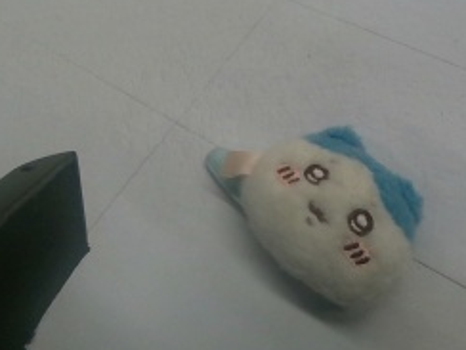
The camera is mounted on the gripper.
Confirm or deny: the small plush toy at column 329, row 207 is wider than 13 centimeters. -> no
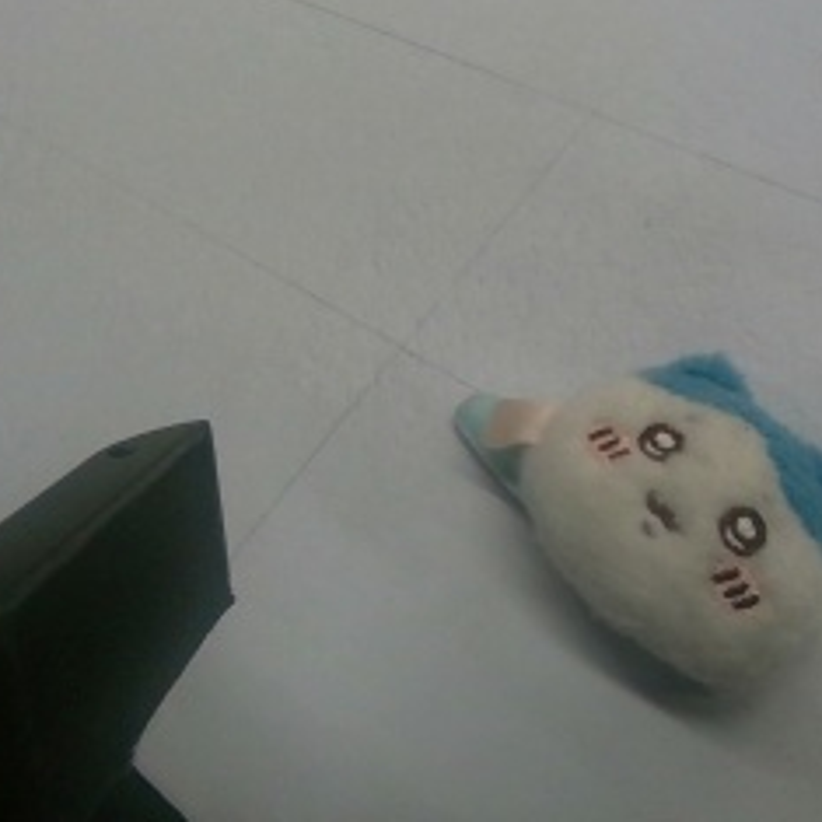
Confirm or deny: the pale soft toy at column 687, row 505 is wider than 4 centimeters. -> yes
